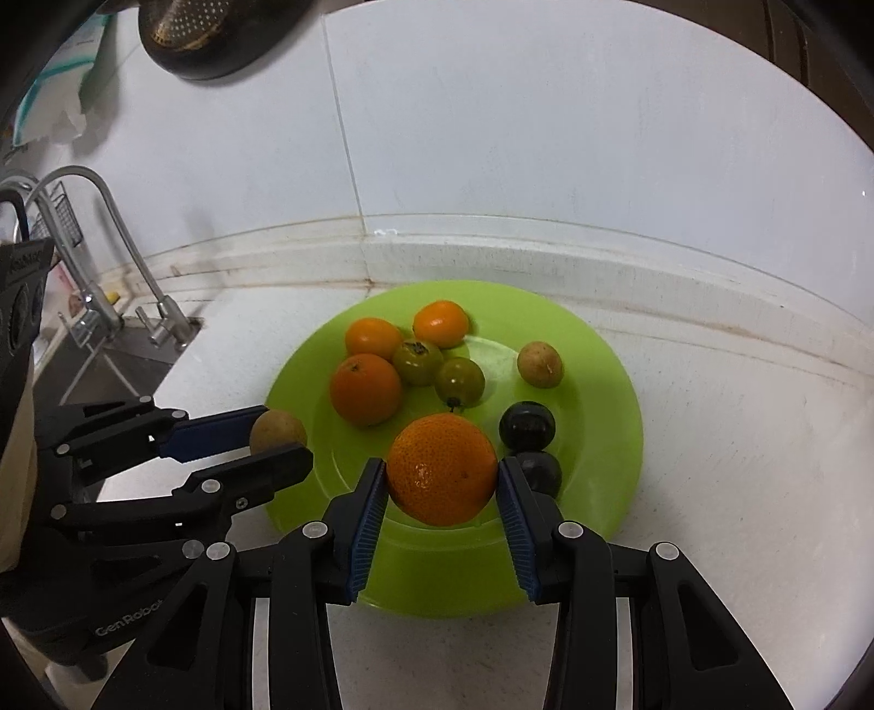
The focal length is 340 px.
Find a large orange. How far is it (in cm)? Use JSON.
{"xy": [442, 469], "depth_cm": 10.4}
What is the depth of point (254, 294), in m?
0.315
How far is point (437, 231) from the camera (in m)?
0.252
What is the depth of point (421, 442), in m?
0.109
